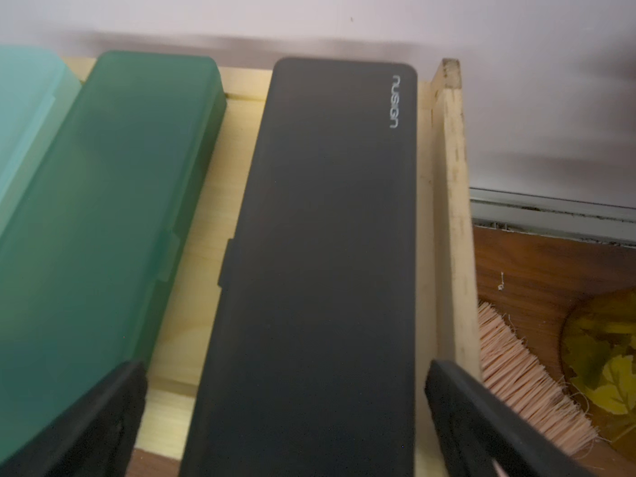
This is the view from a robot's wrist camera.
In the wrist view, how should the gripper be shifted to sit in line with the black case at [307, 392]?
Right 1.0 centimeters; down 0.8 centimeters.

